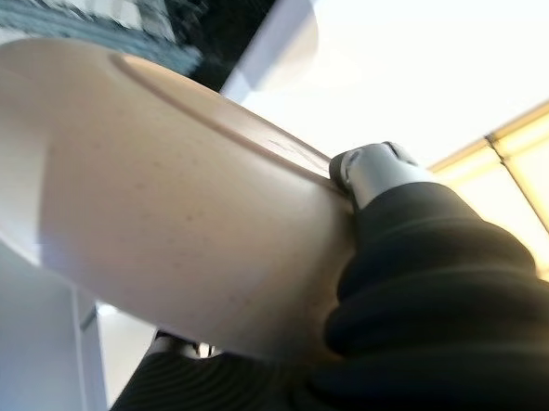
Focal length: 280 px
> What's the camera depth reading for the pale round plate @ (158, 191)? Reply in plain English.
The distance between the camera and the pale round plate @ (158, 191) comes out to 6.6 cm.
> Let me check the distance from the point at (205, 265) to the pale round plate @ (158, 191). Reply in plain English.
Between the point at (205, 265) and the pale round plate @ (158, 191), the distance is 2.1 cm.
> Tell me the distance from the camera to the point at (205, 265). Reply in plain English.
Measured from the camera, the point at (205, 265) is 6.7 cm away.
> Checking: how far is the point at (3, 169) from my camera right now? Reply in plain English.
The point at (3, 169) sits 6.4 cm from the camera.
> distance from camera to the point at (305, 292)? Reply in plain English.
From the viewpoint of this photo, the point at (305, 292) is 7.3 cm away.
